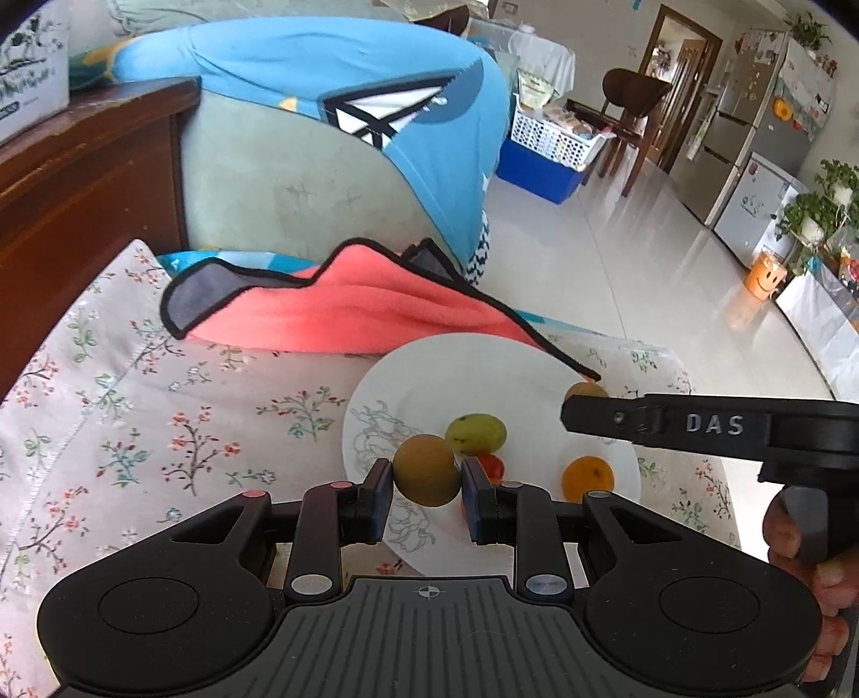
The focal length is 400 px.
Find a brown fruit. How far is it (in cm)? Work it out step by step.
Location: (428, 475)
Endpoints: (427, 434), (427, 506)
Span in pixels = 506 - 434 = 72 px
Actual span ≈ 2.6 cm
Depth = focal length · actual span / span in pixels = 400 · 2.6 / 72 = 14.4 cm
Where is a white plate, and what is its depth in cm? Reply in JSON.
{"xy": [439, 379], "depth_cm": 29.0}
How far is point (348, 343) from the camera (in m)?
0.29
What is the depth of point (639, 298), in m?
1.19
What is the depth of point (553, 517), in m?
0.09
